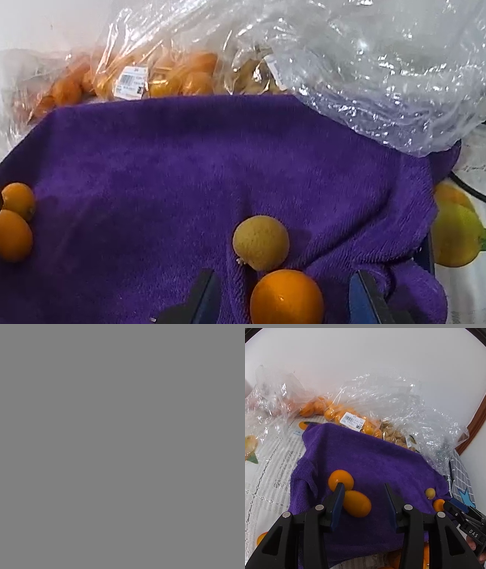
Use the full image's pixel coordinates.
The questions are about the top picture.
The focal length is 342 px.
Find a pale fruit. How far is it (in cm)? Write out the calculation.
Position in the image: (261, 243)
Opposite edges: (235, 229), (287, 256)
Size in pixels = √((287 - 235)² + (256 - 229)²) = 59 px
True size ≈ 2.8 cm
Distance = focal length · true size / size in pixels = 342 · 2.8 / 59 = 16.2 cm
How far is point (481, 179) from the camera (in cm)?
20.7
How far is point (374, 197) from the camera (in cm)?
19.0
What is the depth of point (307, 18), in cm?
24.9
